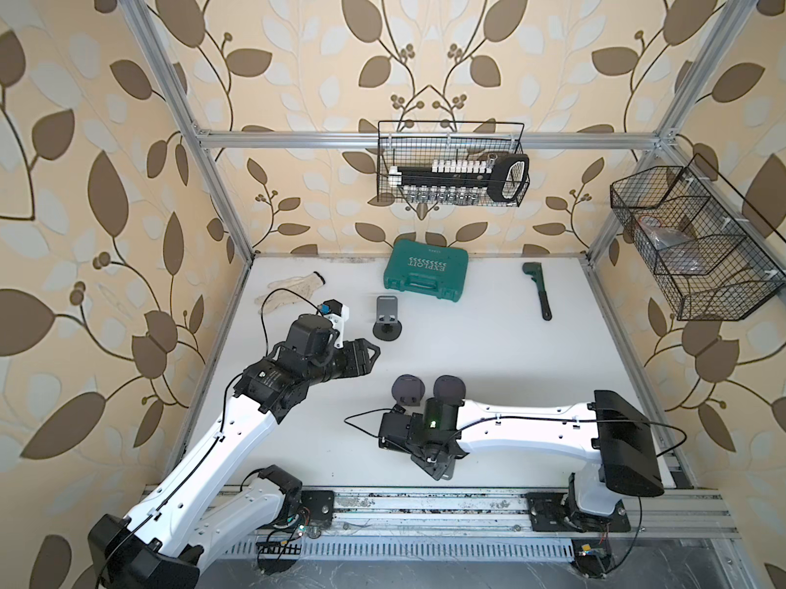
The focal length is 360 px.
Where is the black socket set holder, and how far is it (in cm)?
(457, 181), 86.0 cm
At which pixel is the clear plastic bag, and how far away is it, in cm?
(677, 253), 71.5 cm
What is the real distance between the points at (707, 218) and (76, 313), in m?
1.23
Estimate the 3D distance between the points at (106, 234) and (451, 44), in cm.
79.7
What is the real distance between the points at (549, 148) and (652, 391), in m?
0.71
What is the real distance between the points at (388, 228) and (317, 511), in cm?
80.1
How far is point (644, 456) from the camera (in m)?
0.46
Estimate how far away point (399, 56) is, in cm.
80.0
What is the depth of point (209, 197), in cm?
104.7
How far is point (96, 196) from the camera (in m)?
0.64
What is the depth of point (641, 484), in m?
0.43
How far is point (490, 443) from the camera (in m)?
0.49
